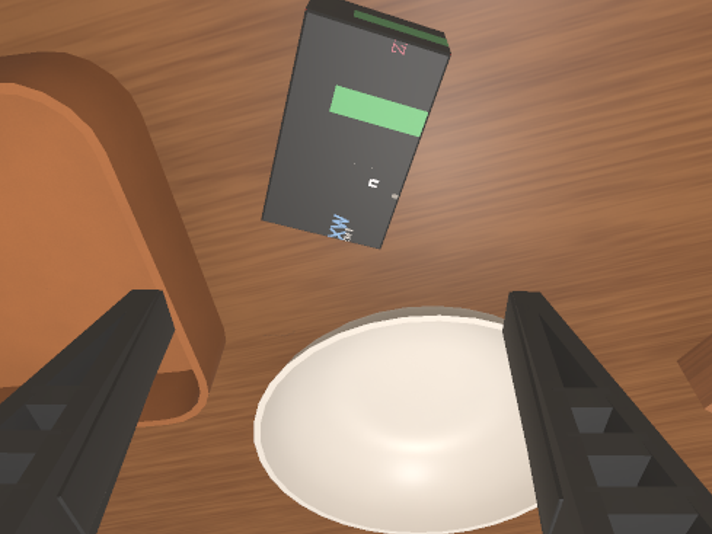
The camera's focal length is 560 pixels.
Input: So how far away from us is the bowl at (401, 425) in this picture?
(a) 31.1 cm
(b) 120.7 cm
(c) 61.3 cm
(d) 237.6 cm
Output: a
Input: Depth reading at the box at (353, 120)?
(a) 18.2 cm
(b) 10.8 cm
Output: a
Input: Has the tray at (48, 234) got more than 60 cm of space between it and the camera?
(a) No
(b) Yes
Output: a
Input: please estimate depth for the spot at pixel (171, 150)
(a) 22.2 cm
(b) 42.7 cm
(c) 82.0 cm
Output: a
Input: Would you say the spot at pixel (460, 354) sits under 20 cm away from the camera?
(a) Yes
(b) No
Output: b
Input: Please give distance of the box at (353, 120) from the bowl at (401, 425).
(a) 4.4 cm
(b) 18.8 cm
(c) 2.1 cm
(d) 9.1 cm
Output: b
